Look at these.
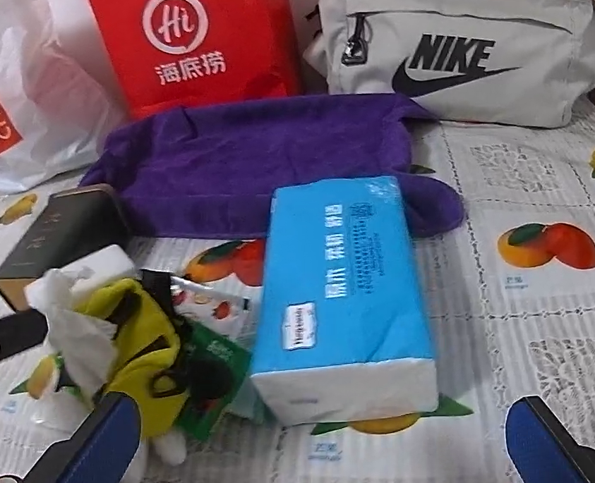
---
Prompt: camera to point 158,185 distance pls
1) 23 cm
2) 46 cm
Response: 2) 46 cm

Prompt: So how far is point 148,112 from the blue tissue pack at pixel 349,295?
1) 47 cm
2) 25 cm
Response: 1) 47 cm

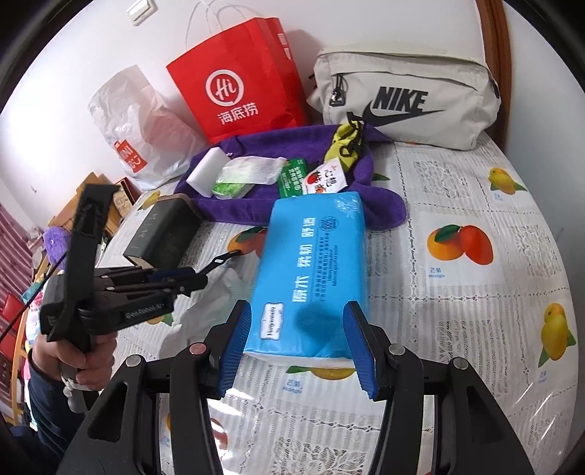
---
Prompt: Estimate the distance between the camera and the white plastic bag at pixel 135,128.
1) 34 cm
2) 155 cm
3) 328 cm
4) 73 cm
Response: 1) 34 cm

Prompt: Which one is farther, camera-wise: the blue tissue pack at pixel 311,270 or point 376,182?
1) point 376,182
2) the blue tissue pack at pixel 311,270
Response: 1) point 376,182

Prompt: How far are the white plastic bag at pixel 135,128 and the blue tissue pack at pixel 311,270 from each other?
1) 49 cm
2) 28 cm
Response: 1) 49 cm

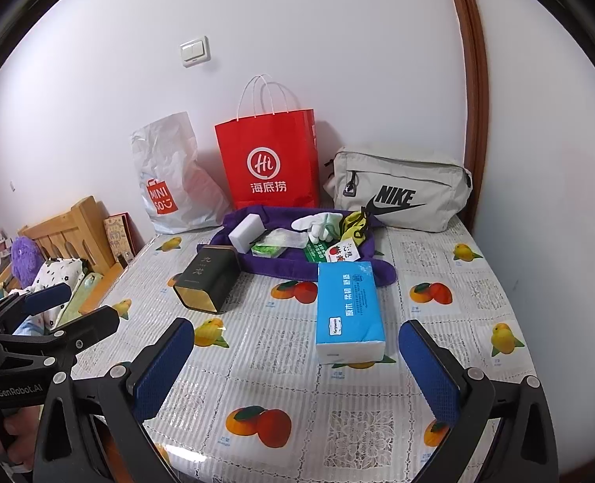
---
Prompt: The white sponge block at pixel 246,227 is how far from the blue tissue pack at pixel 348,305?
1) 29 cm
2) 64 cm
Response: 1) 29 cm

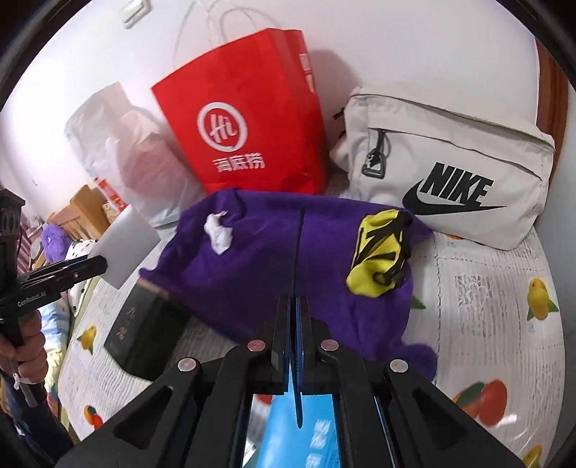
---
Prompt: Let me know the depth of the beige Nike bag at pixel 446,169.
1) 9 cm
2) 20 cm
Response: 2) 20 cm

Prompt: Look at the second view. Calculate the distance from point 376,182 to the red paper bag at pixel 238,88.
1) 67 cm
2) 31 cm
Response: 2) 31 cm

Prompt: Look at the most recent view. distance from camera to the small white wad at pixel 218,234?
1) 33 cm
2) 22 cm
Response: 1) 33 cm

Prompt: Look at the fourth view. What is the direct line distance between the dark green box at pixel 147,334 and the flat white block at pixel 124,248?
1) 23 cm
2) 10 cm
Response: 2) 10 cm

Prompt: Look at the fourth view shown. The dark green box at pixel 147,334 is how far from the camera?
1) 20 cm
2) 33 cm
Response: 1) 20 cm

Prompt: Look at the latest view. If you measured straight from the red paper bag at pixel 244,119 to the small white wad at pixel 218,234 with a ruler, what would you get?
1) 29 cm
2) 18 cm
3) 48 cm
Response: 2) 18 cm

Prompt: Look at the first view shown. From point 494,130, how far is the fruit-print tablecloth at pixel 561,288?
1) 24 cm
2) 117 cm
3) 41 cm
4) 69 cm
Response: 1) 24 cm

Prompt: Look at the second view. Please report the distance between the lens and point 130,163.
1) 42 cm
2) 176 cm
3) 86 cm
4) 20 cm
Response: 1) 42 cm

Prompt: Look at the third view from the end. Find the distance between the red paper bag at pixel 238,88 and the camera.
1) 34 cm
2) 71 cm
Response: 1) 34 cm

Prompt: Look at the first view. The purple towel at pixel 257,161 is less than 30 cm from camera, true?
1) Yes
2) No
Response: 2) No

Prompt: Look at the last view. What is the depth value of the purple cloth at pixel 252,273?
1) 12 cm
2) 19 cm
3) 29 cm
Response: 3) 29 cm

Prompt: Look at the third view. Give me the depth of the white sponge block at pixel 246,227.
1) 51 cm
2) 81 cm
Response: 1) 51 cm

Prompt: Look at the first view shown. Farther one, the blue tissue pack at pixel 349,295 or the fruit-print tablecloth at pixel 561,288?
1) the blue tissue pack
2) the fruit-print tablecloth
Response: 2) the fruit-print tablecloth

